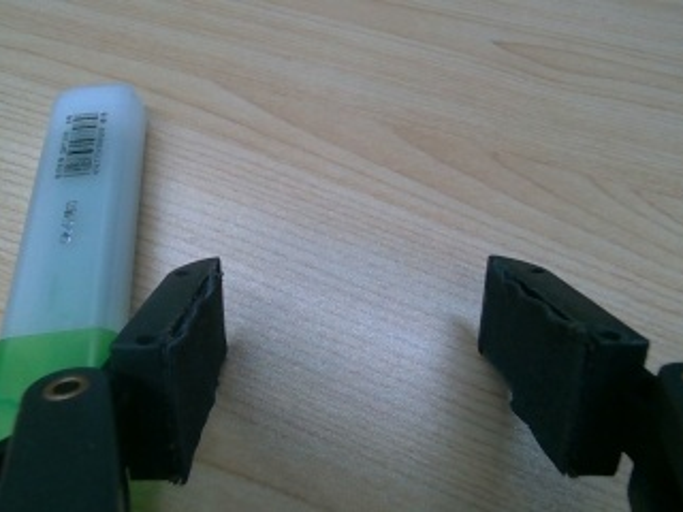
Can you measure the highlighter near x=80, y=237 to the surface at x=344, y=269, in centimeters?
6.2 cm
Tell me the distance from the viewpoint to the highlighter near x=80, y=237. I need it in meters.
0.100 m
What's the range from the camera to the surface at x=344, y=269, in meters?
0.118 m
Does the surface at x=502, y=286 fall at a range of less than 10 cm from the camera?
yes
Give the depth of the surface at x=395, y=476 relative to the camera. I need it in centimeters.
9.4 cm
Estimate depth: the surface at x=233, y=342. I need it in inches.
4.2 in
